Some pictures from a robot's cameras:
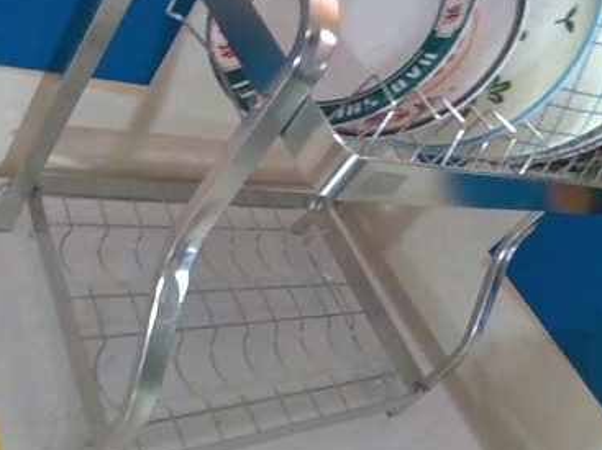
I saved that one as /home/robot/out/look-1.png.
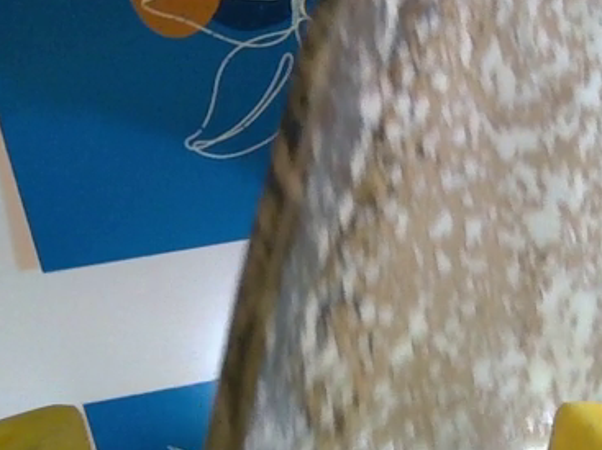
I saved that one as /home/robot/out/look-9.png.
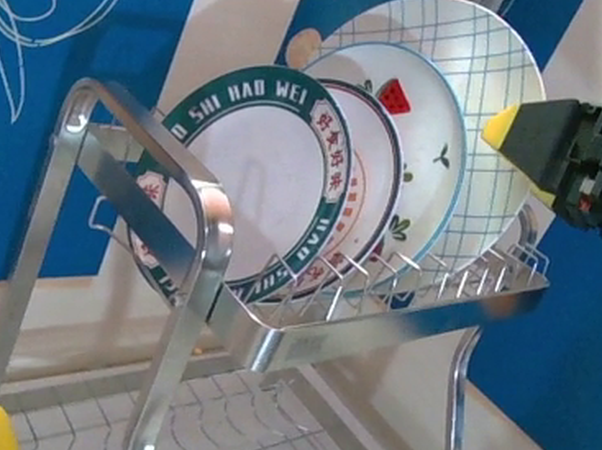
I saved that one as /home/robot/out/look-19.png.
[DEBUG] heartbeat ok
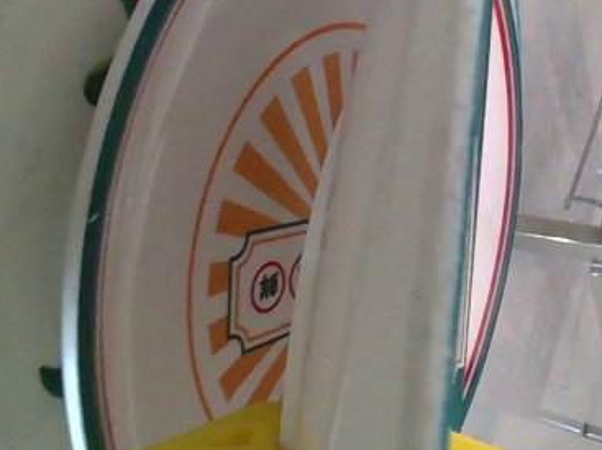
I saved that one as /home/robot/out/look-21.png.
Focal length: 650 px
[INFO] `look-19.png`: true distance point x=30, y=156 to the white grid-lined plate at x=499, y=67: 17 inches.
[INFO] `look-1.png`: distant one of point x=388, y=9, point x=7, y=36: Point x=7, y=36.
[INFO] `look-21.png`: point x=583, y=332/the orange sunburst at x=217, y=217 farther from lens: Point x=583, y=332.
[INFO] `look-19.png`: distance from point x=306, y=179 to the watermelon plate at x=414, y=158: 4 inches.
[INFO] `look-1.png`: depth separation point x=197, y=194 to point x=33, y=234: 10 inches.
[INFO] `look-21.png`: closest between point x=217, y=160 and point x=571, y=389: Point x=217, y=160.
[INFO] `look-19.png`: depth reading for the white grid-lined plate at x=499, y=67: 19 inches.
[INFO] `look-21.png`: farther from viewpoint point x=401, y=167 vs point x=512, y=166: Point x=512, y=166.
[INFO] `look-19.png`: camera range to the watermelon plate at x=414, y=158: 19 inches.
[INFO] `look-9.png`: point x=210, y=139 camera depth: 18 inches.
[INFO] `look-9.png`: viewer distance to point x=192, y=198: 19 inches.
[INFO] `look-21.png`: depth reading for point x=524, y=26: 11 inches.
